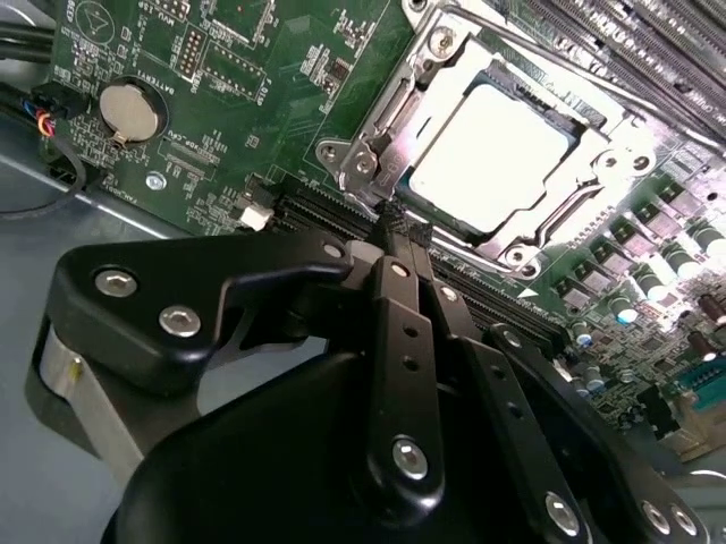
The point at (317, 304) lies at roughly 4 inches from the camera.
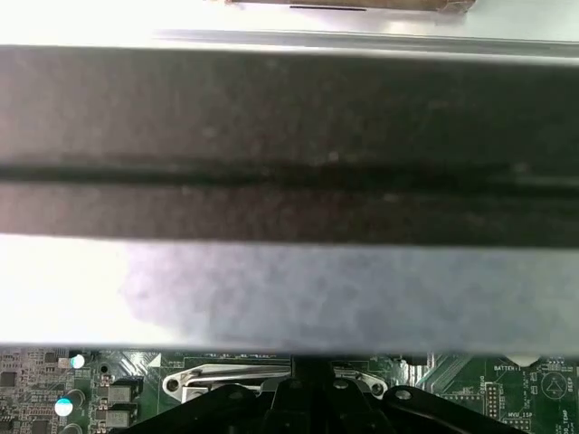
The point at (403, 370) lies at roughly 7 inches from the camera.
